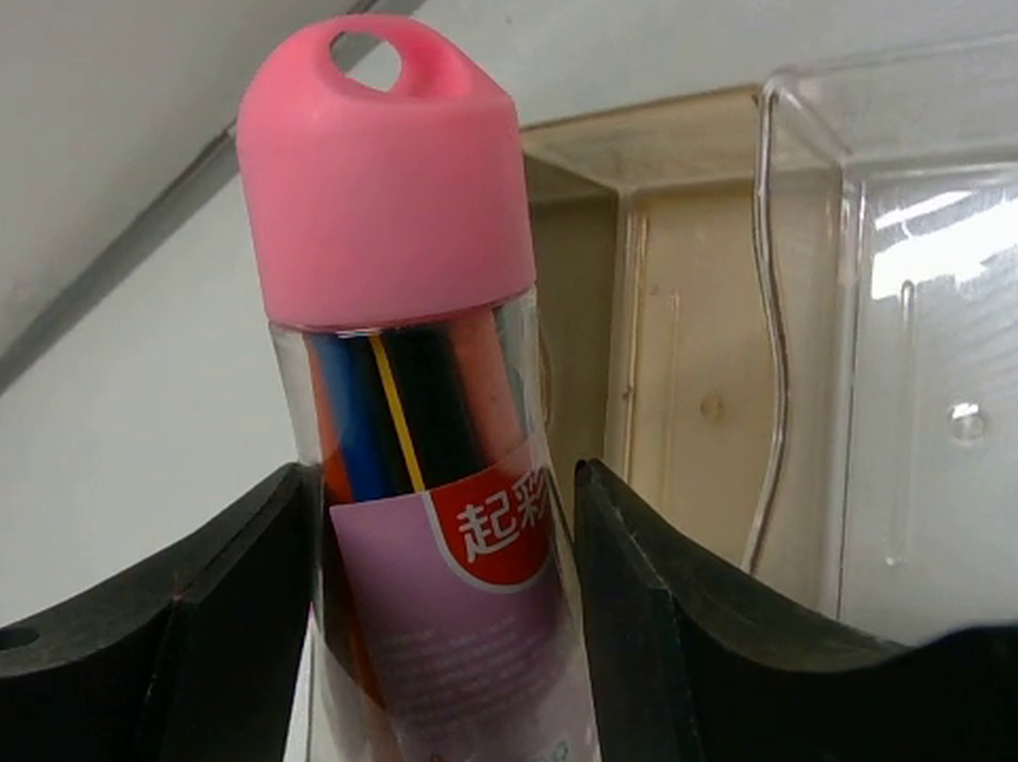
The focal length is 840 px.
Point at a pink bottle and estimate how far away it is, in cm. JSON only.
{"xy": [385, 195], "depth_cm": 10.8}
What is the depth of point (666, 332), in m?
0.280
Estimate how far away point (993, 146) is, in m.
0.220
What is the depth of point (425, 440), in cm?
11.7
